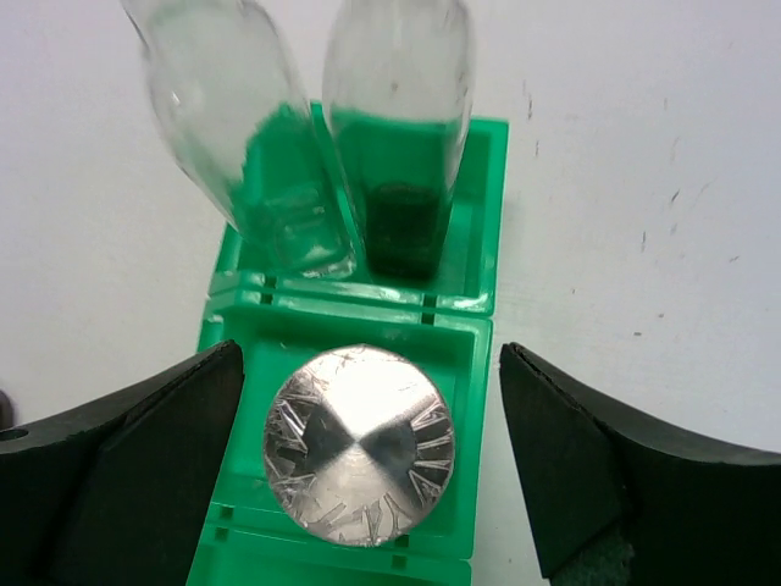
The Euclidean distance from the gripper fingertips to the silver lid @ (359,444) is 4 centimeters.
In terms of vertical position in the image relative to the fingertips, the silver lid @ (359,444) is further down.
